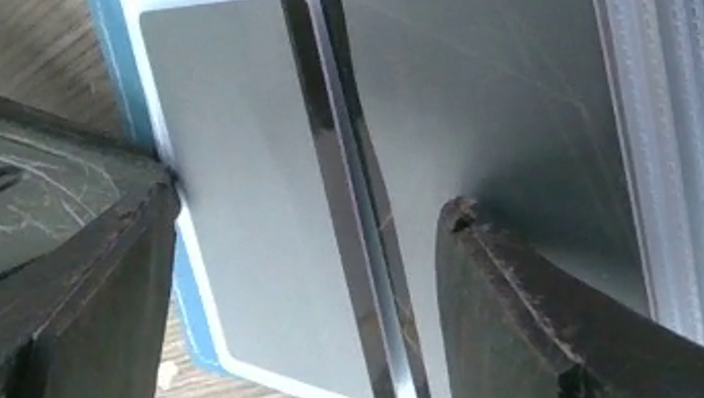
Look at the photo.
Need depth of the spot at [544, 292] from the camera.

10.2 cm

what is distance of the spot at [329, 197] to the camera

17.3 cm

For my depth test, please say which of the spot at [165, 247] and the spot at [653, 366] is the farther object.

the spot at [165, 247]

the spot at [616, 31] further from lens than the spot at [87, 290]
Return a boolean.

true

